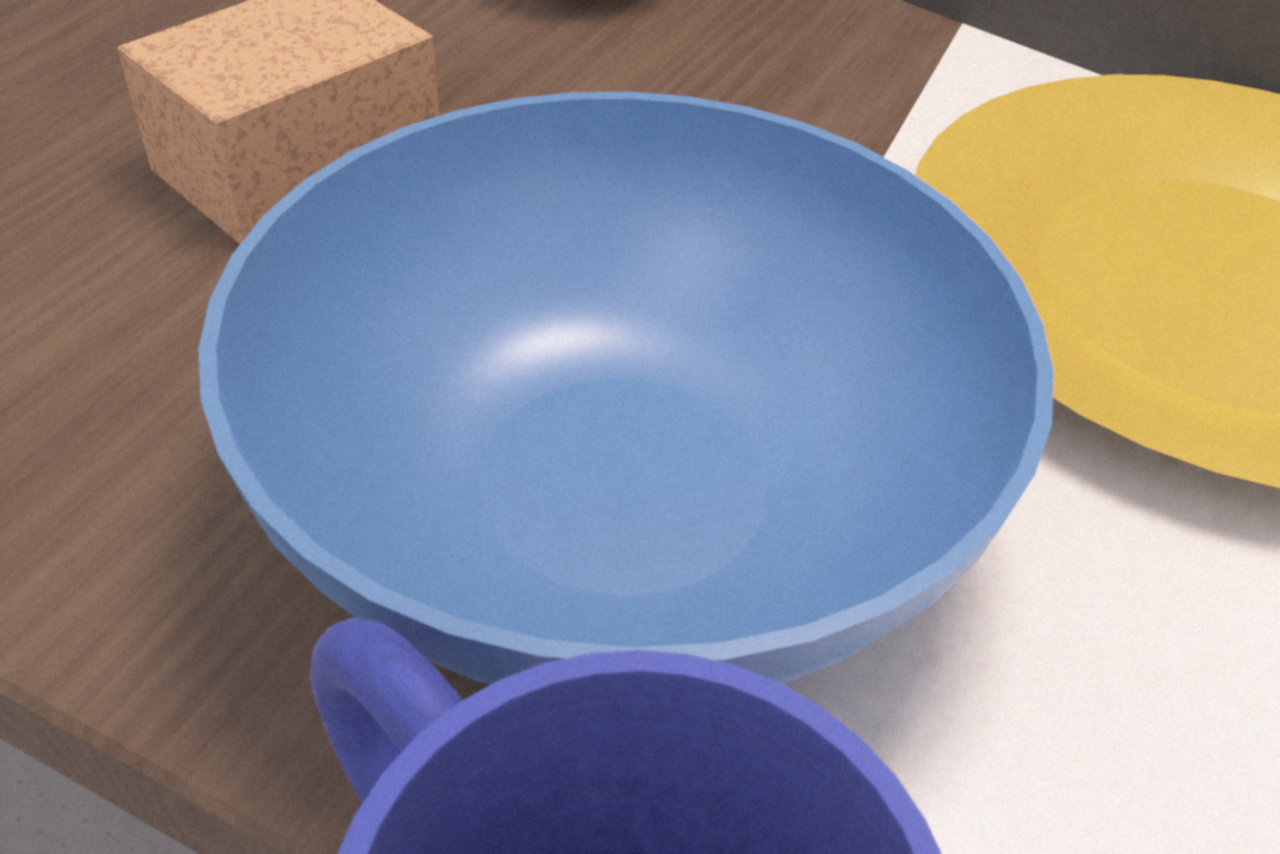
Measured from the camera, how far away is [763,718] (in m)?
0.15

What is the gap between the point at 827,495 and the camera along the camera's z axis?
269mm

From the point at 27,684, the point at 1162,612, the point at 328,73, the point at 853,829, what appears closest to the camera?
the point at 853,829

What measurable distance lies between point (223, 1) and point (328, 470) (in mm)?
241

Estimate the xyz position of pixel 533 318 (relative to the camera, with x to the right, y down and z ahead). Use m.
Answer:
(-0.025, -0.026, 0.299)

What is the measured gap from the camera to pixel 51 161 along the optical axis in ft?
1.16

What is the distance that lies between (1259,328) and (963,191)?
8.2cm

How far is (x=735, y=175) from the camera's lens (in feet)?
0.98

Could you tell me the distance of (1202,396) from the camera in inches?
11.76

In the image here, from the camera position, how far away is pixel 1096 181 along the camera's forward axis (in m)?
0.36

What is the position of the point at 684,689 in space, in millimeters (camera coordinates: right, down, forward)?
(5, 32, 153)

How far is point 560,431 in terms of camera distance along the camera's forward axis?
28.1 cm

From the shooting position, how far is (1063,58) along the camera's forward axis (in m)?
0.42

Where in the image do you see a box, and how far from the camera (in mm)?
[273,97], 310 mm

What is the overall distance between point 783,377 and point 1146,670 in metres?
0.10

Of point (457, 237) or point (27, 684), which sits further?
point (457, 237)

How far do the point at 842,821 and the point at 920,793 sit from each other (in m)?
0.08

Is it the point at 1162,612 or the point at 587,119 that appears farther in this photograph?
the point at 587,119
